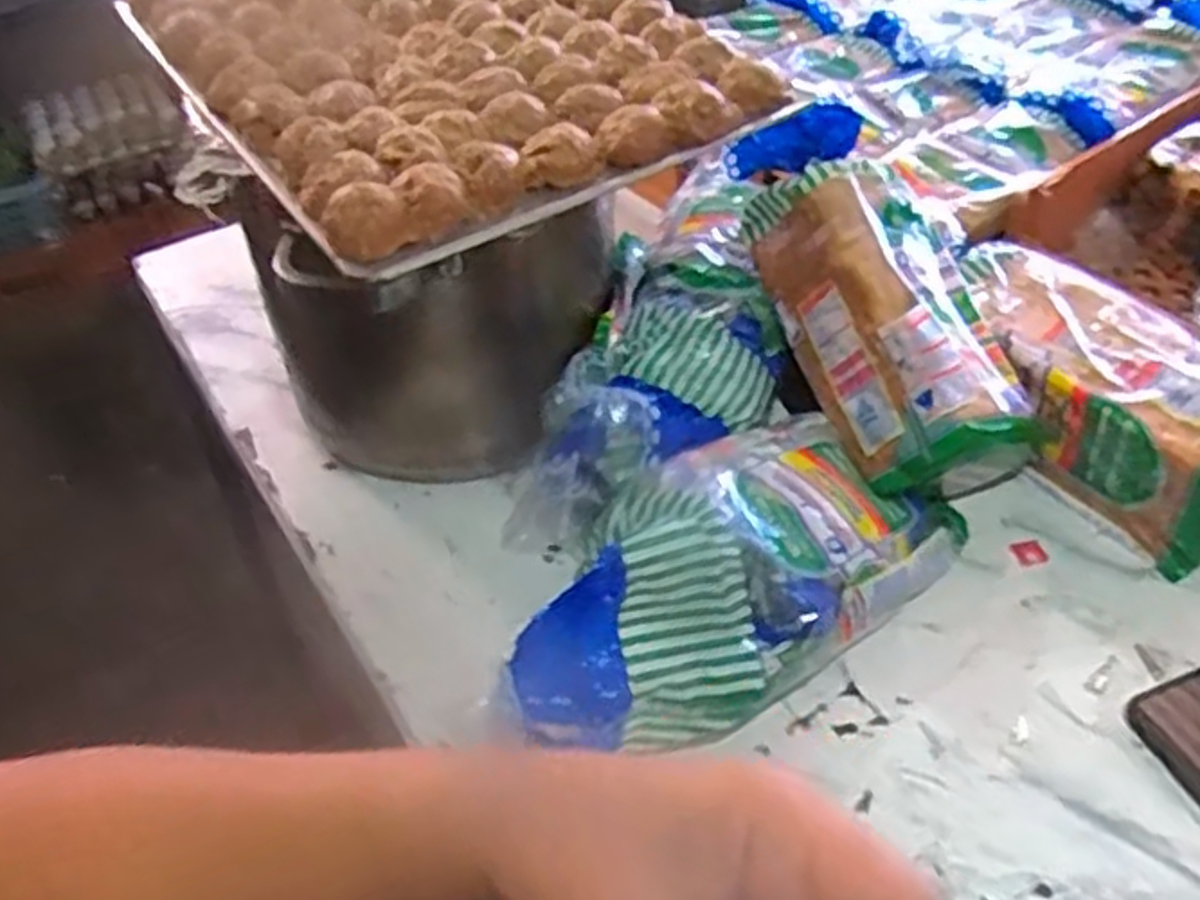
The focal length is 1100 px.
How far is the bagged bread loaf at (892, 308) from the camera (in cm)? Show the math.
Opposite edges: (818, 162), (966, 493)
Actual size ≈ 27.8 cm
Size in pixels = sqrt((966 - 818)^2 + (493 - 162)^2) = 363 px
Distance from the camera = focal length * actual size / size in pixels = 1100 * 27.8 / 363 = 84.2 cm
